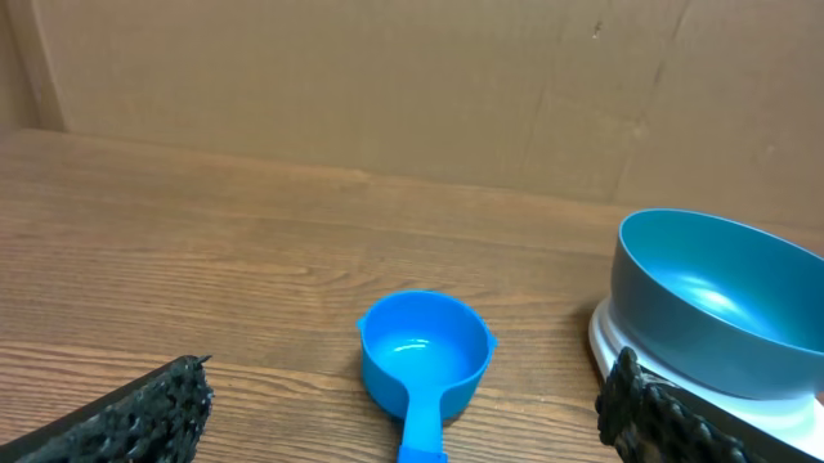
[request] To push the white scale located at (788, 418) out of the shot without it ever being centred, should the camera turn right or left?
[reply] left
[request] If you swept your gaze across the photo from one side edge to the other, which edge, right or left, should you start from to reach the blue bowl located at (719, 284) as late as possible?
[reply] left
